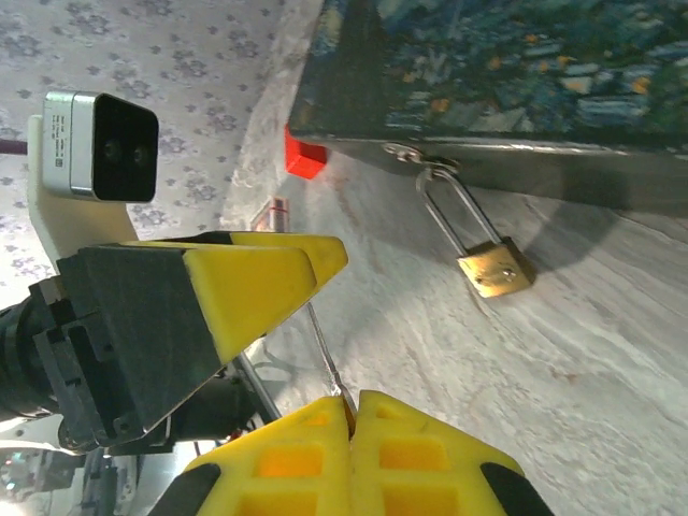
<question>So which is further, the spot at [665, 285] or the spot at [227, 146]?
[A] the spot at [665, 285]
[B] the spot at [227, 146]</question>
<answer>[B]</answer>
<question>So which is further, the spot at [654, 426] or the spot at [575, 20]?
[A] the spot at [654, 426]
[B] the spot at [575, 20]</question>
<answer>[A]</answer>
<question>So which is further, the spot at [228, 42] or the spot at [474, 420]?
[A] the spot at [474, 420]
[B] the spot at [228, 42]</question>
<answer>[B]</answer>
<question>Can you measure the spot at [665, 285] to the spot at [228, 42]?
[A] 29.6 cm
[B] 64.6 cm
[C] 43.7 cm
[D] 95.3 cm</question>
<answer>[B]</answer>
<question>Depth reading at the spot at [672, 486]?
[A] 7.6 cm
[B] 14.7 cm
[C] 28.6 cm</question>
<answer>[B]</answer>
